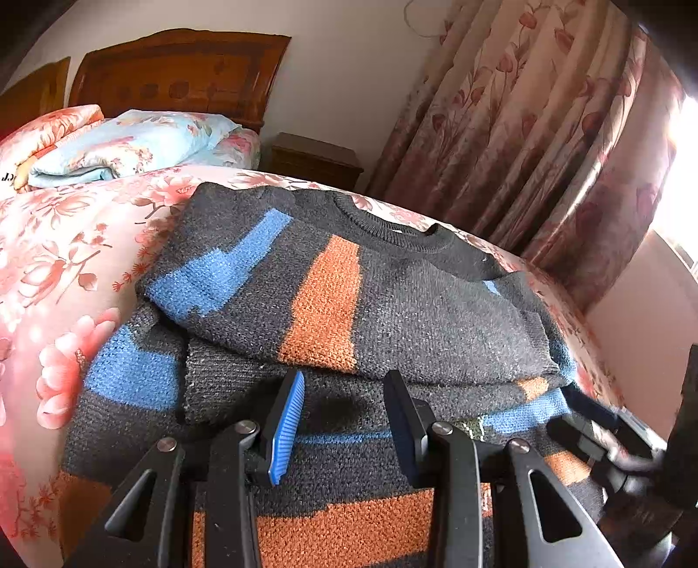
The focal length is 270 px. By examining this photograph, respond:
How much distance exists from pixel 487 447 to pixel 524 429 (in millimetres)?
139

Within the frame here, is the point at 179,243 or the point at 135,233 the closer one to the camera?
the point at 179,243

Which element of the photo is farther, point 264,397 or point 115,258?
point 115,258

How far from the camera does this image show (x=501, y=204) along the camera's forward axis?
59.7 cm

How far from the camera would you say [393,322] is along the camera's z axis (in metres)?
0.167

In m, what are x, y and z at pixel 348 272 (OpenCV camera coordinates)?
(0.003, -0.022, 0.190)

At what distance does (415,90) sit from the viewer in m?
1.082

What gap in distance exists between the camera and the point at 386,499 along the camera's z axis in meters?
0.105

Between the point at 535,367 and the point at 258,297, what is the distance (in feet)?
0.751

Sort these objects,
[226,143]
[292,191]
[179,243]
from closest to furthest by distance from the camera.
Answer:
[179,243] < [292,191] < [226,143]

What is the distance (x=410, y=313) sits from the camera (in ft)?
0.590

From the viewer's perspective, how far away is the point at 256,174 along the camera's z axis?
0.309 m

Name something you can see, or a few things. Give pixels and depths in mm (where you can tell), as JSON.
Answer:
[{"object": "bed", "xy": [64, 244]}, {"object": "dark nightstand", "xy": [315, 159], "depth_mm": 1202}]

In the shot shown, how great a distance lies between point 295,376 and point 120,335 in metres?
0.096

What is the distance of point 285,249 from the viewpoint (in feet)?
0.632

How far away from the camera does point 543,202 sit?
0.447 metres

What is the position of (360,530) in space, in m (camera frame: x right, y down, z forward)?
(0.008, 0.104, 0.090)

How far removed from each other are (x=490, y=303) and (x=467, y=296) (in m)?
0.031
